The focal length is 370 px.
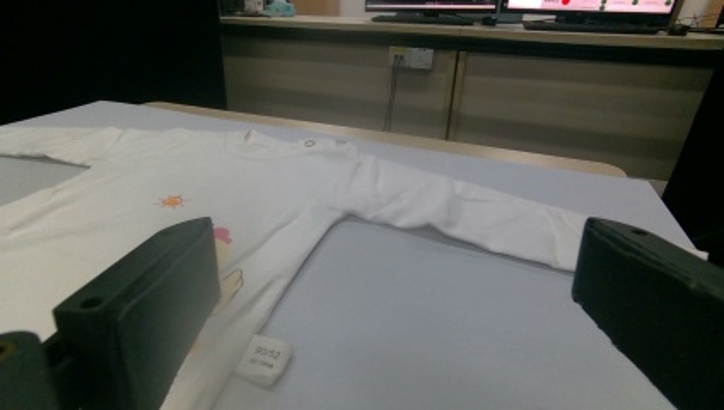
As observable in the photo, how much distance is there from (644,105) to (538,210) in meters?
1.295

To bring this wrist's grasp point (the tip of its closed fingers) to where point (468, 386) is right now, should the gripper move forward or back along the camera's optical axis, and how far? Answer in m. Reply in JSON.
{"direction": "forward", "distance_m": 0.062}

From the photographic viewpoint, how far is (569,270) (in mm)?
249

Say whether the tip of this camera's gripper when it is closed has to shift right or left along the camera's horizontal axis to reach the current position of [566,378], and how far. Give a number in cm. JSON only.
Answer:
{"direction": "right", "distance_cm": 9.1}

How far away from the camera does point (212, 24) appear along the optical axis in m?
1.310

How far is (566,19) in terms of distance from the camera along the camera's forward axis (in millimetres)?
1369

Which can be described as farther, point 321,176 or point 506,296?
point 321,176

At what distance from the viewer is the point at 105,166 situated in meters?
0.372

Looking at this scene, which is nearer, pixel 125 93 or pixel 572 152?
pixel 125 93

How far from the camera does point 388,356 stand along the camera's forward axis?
0.189 meters

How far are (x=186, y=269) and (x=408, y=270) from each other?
0.189 metres

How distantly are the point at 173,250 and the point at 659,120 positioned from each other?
5.321 ft

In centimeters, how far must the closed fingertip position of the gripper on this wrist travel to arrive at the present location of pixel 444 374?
10.8

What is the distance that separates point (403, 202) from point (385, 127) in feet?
4.255

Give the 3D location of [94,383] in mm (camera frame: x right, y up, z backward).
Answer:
(-42, -28, -58)

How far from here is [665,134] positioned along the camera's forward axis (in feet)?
4.184

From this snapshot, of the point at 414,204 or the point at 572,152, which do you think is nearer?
the point at 414,204

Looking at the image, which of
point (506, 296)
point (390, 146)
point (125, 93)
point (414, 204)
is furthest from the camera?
point (125, 93)

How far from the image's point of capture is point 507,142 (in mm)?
1473

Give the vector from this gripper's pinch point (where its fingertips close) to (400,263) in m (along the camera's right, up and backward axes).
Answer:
(0.018, -0.034, -0.143)

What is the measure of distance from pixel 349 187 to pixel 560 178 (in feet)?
0.725

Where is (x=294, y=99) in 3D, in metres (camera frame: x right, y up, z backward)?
(-0.294, 0.460, -1.635)

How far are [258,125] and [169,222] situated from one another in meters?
0.254

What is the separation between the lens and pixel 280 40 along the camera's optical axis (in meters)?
1.532

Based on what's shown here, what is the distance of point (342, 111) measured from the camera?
1599mm

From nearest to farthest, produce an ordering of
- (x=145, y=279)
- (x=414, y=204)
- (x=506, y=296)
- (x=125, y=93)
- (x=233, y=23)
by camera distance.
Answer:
(x=145, y=279) → (x=506, y=296) → (x=414, y=204) → (x=125, y=93) → (x=233, y=23)

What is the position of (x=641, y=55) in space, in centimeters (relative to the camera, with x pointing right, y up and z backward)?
(91.9, 48.9, -120.9)
